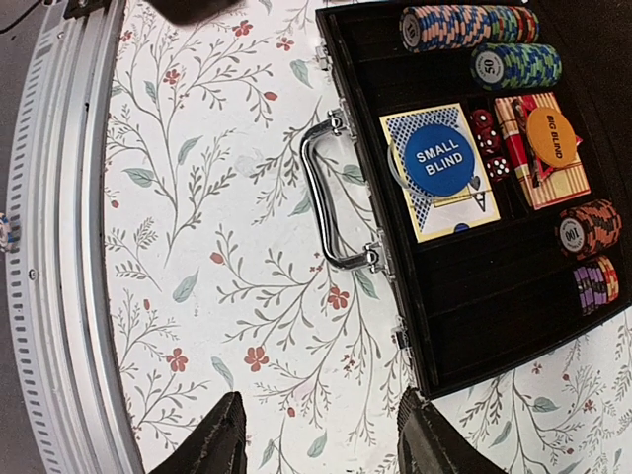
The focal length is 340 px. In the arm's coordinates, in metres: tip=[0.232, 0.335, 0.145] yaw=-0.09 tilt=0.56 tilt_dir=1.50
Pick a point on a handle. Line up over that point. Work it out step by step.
Handle: at (334, 125)
Where the gripper would land: (323, 333)
Error right in the picture ≈ 0.010 m
Error up in the picture ≈ 0.142 m
Picture right, in the arm's axes = (cos(yaw), sin(yaw)) = (cos(-0.09), sin(-0.09)) = (0.996, -0.090)
Picture up, in the arm's axes = (-sin(yaw), cos(yaw)) = (0.090, 0.996)
Move = error right × picture right + error up × picture up = 0.010 × (0.996, -0.090) + 0.142 × (0.090, 0.996) = (0.023, 0.141) m
Target = tip + move = (0.232, 0.335) + (0.023, 0.141) = (0.255, 0.476) m
Length of the move = √(0.023² + 0.141²) = 0.143 m
Lined up already (within 0.02 m)? 0.143 ≥ 0.02, so no
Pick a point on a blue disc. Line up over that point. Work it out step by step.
Blue disc: at (437, 153)
Where the gripper would land: (323, 333)
Error right in the picture ≈ 0.076 m
Error up in the picture ≈ 0.115 m
Picture right, in the arm's axes = (cos(yaw), sin(yaw)) = (cos(-0.09), sin(-0.09)) = (0.996, -0.090)
Picture up, in the arm's axes = (-sin(yaw), cos(yaw)) = (0.090, 0.996)
Move = error right × picture right + error up × picture up = 0.076 × (0.996, -0.090) + 0.115 × (0.090, 0.996) = (0.086, 0.108) m
Target = tip + move = (0.232, 0.335) + (0.086, 0.108) = (0.318, 0.443) m
Length of the move = √(0.086² + 0.108²) = 0.138 m
Lined up already (within 0.02 m)? 0.138 ≥ 0.02, so no
